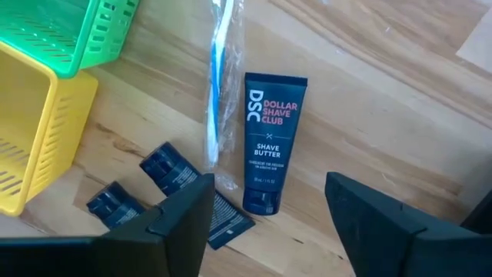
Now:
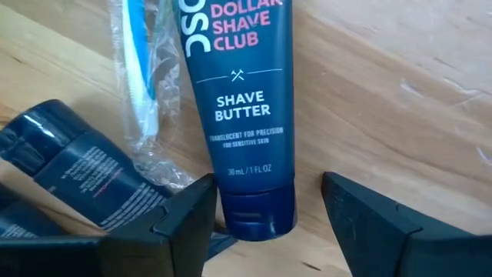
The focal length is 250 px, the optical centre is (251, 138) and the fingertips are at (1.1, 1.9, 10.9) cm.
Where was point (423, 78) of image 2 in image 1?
[352, 138]
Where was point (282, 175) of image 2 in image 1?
[278, 186]
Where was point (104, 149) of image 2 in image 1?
[190, 168]
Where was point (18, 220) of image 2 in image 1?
[132, 207]
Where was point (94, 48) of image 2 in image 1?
[186, 114]
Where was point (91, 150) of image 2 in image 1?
[185, 168]
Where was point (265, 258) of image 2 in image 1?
[272, 236]
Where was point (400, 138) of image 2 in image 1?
[343, 167]
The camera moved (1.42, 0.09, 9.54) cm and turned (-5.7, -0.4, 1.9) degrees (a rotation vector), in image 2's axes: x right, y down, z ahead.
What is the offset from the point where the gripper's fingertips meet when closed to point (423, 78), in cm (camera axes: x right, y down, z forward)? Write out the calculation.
In image 1: (352, 138)
Lens distortion: small
With the camera's turn undone = (352, 138) rotated by (5.7, 0.4, -1.9) degrees = (354, 110)
Parallax in x = 354 - 423 = -69 px
Pixels from centre = 354 - 251 = 103 px
Depth = (focal length × move right - pixels from centre × move ahead) / parallax = (250 × 1.42 - 103 × 9.54) / (-69) = (355 - 982.62) / (-69) = -627.62 / (-69) = 9.1 cm
Right of the camera = (x - centre x) × depth / focal length = (423 - 251) × 9.1 / 250 = 6.3 cm
Down from the camera = (y - centre y) × depth / focal length = (78 - 138) × 9.1 / 250 = -2.2 cm
From the fingertips = (right, down, depth) - fingertips = (6.3, -2.2, 9.1) - (1.1, 1.9, 10.9) = (5.2, -4.1, -1.8) cm
Would closing now pinch that exact spot? no
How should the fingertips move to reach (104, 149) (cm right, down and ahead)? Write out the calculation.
In image 1: (190, 168)
Lens distortion: small
With the camera's turn undone = (190, 168) rotated by (5.7, 0.4, -1.9) degrees = (193, 145)
Parallax in x = 193 - 104 = 89 px
Pixels from centre = 193 - 251 = -58 px
Depth = (focal length × move right - pixels from centre × move ahead) / parallax = (250 × 1.42 - (-58) × 9.54) / 89 = (355 - (-553.32)) / 89 = 908.32 / 89 = 10.2 cm
Right of the camera = (x - centre x) × depth / focal length = (104 - 251) × 10.2 / 250 = -6.0 cm
Down from the camera = (y - centre y) × depth / focal length = (149 - 138) × 10.2 / 250 = 0.4 cm
From the fingertips = (right, down, depth) - fingertips = (-6.0, 0.4, 10.2) - (1.1, 1.9, 10.9) = (-7.1, -1.5, -0.7) cm
Would closing now pinch that exact spot? no
